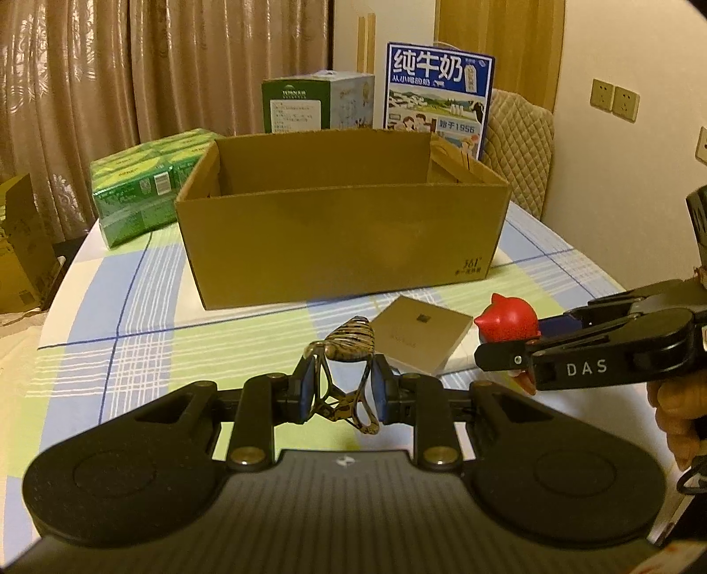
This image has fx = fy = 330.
| the green-white carton at 318,102 camera range | 46.3 cm |
| point-to-point distance the quilted chair at 517,146–pixel 262,31 | 109.7 cm |
| the quilted chair at 517,146 or the open brown cardboard box at 340,247 nearer camera | The open brown cardboard box |
| farther from camera (the blue milk carton at 437,102 vs pixel 524,176) | Pixel 524,176 |
